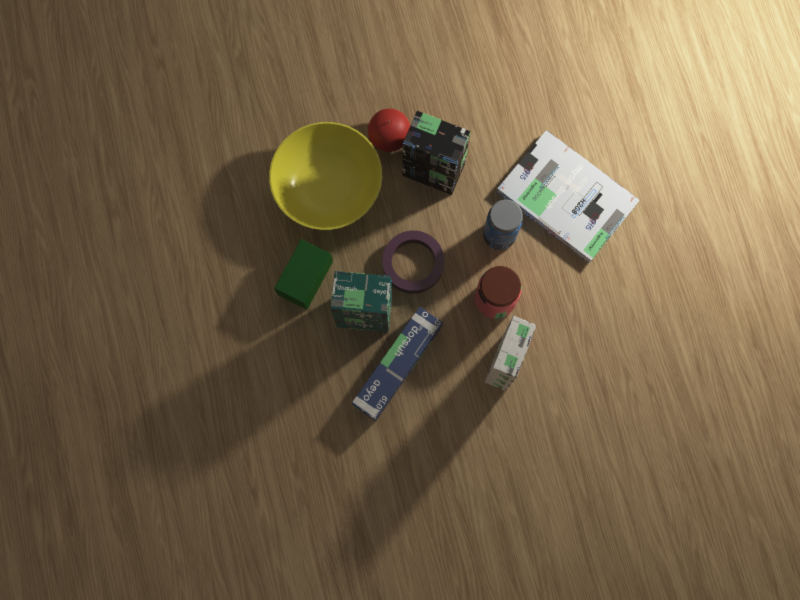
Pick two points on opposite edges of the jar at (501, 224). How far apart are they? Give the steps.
Physical span ≈ 5.7 cm
Edge pixels: (486, 219), (518, 230)
Span in pixels = √((518 − 486)² + (230 − 219)²) = 34 px
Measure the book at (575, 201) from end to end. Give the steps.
Physical span ≈ 20.8 cm
Edge pixels: (521, 160), (614, 231)
Span in pixels = √((614 − 521)² + (231 − 160)²) = 117 px
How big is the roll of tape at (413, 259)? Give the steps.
Physical span ≈ 11.3 cm
Edge pixels: (413, 230), (413, 293)
Span in pixels = 293 − 230 = 63 px
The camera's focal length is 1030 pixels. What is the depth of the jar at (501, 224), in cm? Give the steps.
Distance from the camera = focal length × physical span / span in pixels = 1030 × 5.7 / 34 = 172.7 cm
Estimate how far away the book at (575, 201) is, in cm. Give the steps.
Distance from the camera = focal length × physical span / span in pixels = 1030 × 20.8 / 117 = 183.1 cm
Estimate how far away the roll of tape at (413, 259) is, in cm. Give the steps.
Distance from the camera = focal length × physical span / span in pixels = 1030 × 11.3 / 63 = 184.7 cm
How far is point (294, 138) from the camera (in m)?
1.83
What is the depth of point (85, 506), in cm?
174.4
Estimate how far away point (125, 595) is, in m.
1.71
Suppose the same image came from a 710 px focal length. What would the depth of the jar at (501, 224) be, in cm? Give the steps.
Distance from the camera = focal length × physical span / span in pixels = 710 × 5.7 / 34 = 119.0 cm
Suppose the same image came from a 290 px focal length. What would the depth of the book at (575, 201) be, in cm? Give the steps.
Distance from the camera = focal length × physical span / span in pixels = 290 × 20.8 / 117 = 51.6 cm
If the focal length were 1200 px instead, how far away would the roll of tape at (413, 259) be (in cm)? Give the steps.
Distance from the camera = focal length × physical span / span in pixels = 1200 × 11.3 / 63 = 215.2 cm
